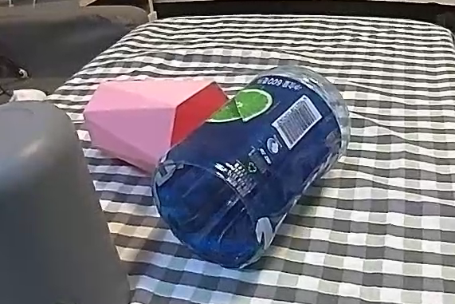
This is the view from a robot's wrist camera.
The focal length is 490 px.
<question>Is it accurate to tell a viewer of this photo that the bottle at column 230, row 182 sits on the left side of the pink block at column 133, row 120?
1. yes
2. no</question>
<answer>2</answer>
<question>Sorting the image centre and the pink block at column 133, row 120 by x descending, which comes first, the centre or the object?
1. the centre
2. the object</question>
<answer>1</answer>
